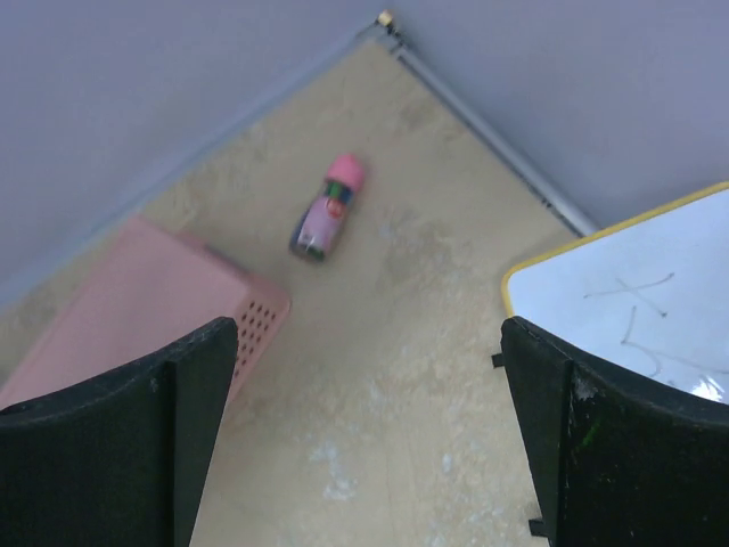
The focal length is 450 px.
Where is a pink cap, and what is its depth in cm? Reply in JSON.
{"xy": [345, 170], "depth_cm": 51.2}
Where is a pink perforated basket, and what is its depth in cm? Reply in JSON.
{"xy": [161, 284], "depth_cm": 47.0}
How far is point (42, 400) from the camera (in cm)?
8.2
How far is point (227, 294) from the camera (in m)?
0.45
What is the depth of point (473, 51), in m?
0.52
